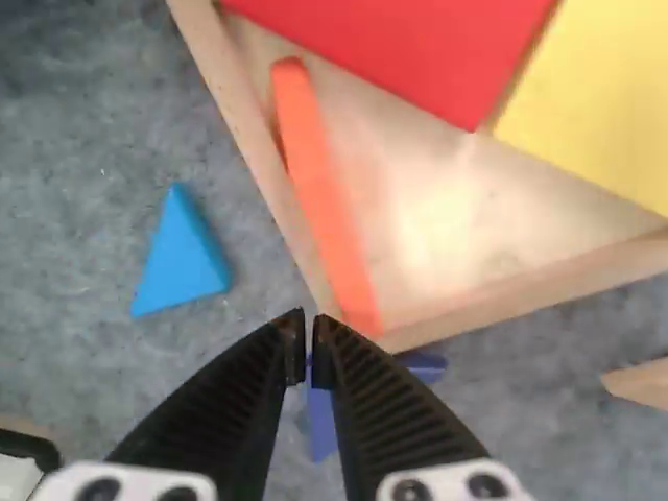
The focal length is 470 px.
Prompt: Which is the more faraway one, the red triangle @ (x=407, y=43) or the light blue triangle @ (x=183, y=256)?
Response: The light blue triangle.

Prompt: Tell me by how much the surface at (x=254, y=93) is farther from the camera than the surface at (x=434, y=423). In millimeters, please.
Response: Approximately 37 mm.

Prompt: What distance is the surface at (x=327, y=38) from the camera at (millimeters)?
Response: Approximately 113 mm.

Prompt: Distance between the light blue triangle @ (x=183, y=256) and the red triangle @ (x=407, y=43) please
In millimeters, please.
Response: Approximately 85 mm.

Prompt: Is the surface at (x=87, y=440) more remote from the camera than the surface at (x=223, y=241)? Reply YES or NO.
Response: YES.

